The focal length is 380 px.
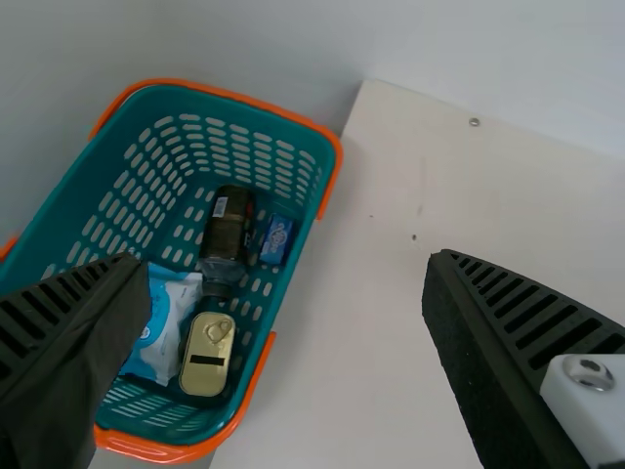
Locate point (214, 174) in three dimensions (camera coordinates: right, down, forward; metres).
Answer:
(-0.157, -0.086, 0.608)

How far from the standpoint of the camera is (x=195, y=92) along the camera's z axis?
47.2 centimetres

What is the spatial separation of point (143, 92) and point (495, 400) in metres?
0.483

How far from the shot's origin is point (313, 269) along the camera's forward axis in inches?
17.19

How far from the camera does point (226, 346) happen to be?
18.89 inches

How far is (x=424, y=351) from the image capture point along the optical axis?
16.11 inches

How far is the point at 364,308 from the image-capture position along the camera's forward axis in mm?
423

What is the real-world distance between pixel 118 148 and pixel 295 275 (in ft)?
0.829

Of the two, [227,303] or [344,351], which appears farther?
[227,303]

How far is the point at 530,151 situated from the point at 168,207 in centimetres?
52.6

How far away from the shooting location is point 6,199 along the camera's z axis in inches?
18.47

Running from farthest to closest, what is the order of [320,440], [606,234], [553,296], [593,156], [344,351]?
1. [593,156]
2. [606,234]
3. [344,351]
4. [320,440]
5. [553,296]

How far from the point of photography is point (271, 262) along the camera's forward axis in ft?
1.819

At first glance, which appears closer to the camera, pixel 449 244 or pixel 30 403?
pixel 30 403

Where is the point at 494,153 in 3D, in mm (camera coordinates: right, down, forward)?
(249, -102, 517)

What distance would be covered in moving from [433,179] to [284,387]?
311mm

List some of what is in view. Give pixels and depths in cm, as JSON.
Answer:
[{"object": "gold tin", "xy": [207, 354], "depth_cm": 47.5}, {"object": "teal basket", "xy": [93, 172], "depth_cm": 41.3}, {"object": "small blue box", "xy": [277, 240], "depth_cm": 56.8}, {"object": "blue-white pack", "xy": [161, 327], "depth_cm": 47.5}]

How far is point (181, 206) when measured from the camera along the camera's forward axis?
600 millimetres
